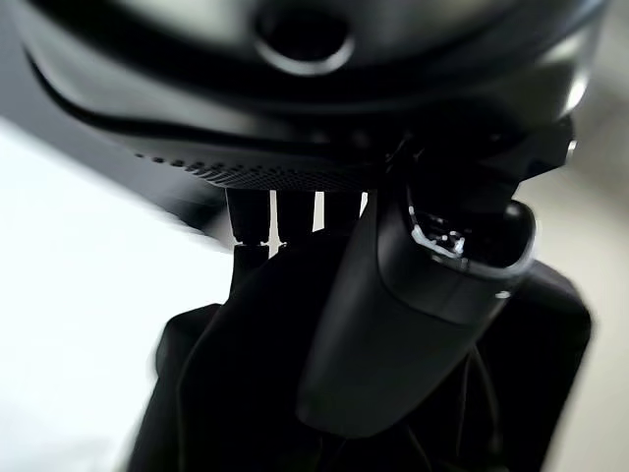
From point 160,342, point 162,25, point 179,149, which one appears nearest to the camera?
point 162,25

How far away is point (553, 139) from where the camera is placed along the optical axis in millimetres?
64

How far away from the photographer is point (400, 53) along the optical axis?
4.6 centimetres

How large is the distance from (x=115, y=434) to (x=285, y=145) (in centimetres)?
20.1

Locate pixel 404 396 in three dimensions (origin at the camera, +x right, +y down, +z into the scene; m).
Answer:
(0.019, 0.037, 0.074)

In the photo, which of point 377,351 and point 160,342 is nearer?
point 377,351

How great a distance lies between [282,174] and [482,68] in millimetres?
47

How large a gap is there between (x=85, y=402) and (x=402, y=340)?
0.641 feet

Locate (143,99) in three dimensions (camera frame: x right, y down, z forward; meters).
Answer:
(-0.033, -0.026, 0.053)

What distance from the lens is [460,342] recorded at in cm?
6.3

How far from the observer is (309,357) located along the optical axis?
8.2cm

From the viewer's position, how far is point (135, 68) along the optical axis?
49 millimetres

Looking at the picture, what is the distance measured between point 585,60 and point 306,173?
0.181ft

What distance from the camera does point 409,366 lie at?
0.068 metres

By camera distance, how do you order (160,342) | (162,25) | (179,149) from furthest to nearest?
(160,342) > (179,149) > (162,25)

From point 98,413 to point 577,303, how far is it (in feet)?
0.759

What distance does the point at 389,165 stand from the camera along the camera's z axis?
0.065m

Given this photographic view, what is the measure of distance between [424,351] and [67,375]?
20.2 centimetres

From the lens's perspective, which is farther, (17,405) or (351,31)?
(17,405)

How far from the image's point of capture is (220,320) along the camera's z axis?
9.2 centimetres

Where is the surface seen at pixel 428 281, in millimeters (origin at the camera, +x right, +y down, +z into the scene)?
(18, 6, 55)

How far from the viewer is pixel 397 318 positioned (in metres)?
0.061

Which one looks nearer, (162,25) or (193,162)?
(162,25)
